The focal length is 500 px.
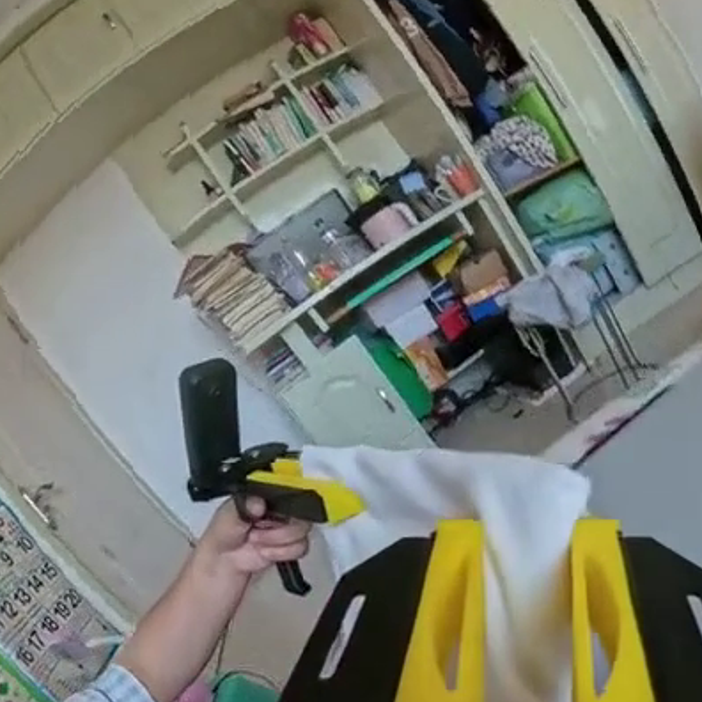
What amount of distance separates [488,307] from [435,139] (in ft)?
2.77

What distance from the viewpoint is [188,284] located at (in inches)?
88.03

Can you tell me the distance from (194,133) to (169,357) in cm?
114.1

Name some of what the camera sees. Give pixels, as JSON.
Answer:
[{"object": "white garment", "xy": [460, 493]}]

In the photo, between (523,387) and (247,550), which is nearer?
(247,550)

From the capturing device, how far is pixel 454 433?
2510 mm

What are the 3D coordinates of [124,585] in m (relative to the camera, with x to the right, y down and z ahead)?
(-1.047, 0.902, 1.994)

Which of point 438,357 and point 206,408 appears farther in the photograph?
point 438,357

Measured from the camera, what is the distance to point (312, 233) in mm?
2420

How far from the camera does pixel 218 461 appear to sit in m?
0.40

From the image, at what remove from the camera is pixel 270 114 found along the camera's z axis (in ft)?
8.52

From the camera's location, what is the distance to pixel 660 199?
7.082 feet

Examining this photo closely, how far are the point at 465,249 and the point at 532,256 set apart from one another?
40.4cm

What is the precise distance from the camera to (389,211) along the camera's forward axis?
224.7 centimetres

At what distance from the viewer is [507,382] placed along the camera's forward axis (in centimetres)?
252.7

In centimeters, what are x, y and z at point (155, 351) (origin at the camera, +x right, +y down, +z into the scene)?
(-105.3, -4.7, 274.6)

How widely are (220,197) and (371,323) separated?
1016 millimetres
